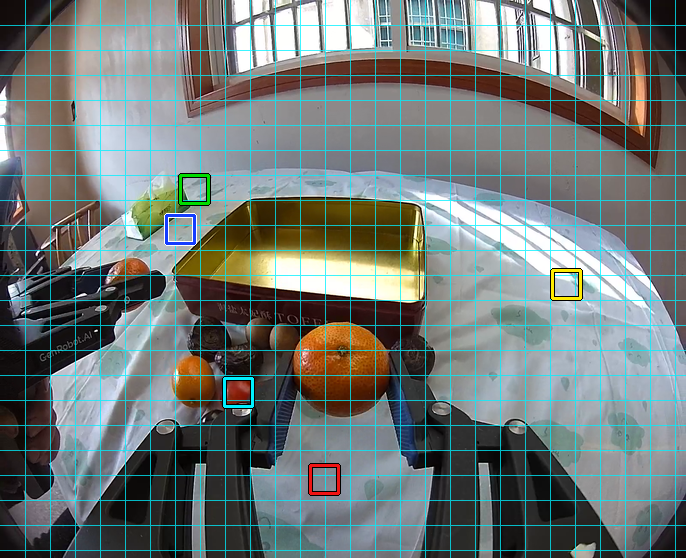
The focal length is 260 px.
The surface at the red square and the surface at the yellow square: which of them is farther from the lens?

The surface at the yellow square

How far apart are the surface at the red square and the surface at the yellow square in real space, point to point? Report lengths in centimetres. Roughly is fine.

Roughly 34 cm

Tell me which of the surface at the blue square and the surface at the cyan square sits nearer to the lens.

The surface at the cyan square

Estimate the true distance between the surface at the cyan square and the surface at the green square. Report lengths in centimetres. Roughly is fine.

Roughly 64 cm

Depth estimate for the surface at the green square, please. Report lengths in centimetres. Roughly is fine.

Roughly 59 cm

